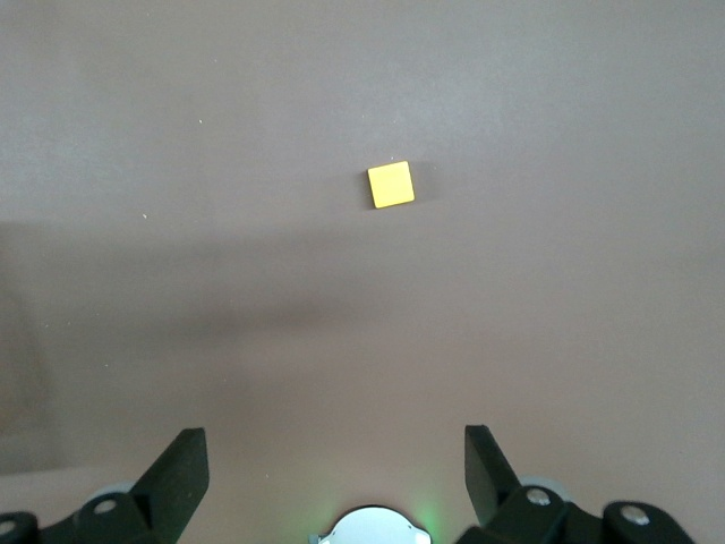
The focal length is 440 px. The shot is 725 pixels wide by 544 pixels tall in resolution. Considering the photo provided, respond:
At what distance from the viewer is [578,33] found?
0.541 m

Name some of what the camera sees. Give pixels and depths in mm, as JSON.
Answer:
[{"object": "block", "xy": [391, 184], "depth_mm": 554}]

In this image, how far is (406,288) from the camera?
629mm

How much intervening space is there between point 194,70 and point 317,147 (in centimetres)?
18.2

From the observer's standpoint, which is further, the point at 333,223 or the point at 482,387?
the point at 482,387

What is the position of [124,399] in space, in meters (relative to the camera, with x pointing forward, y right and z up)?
(0.676, -0.375, -0.195)

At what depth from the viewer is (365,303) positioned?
634 mm

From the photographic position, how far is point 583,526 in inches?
3.94

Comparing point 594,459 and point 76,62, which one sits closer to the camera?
point 76,62

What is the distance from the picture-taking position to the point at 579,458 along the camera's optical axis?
27.55 inches

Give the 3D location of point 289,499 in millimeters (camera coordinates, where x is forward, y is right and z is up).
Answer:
(723, -126, -374)

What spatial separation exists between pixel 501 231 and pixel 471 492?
1.664 ft

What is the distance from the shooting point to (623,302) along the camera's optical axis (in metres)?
0.631

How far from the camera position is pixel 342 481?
2.341 ft

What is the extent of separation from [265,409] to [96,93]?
499 millimetres

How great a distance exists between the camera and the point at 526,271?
24.44 inches

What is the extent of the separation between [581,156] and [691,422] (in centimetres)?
46.0
